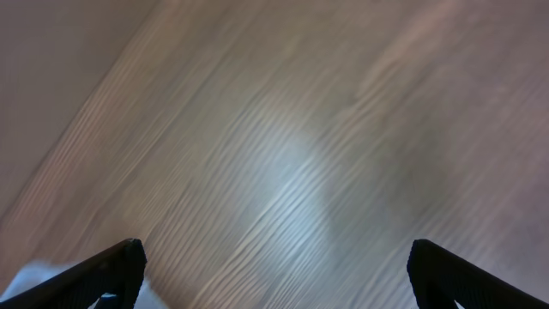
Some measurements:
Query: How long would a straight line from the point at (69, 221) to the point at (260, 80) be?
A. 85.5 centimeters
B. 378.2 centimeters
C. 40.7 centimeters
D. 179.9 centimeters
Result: C.
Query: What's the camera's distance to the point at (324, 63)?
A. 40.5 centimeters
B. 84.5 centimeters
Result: A.
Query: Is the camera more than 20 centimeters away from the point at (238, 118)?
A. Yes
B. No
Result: A.
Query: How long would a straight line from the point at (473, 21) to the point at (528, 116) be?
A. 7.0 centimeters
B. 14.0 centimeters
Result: B.
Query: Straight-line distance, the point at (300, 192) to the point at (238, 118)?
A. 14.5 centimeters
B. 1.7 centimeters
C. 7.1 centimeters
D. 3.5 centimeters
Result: A.
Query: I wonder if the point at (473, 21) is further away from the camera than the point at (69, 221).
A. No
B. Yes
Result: A.
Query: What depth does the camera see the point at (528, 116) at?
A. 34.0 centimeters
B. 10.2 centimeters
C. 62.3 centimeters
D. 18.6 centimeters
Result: A.
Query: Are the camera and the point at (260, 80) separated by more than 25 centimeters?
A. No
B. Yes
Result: B.
